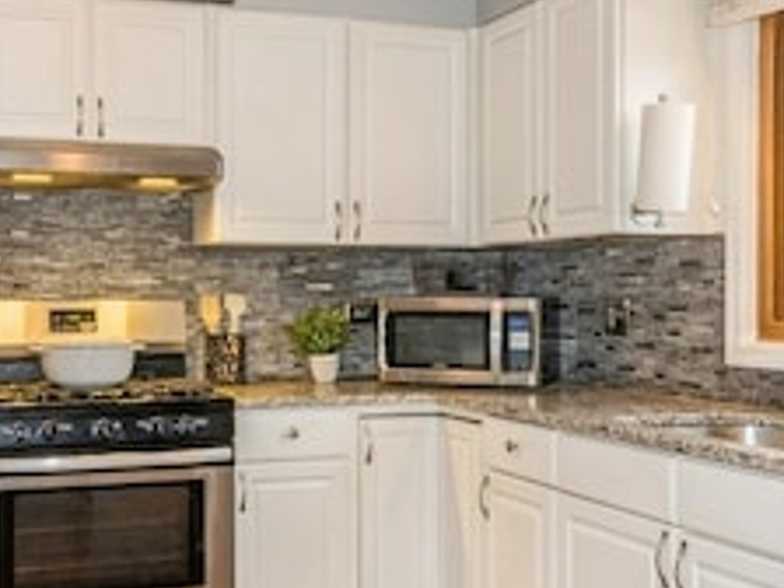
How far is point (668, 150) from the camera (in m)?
2.99
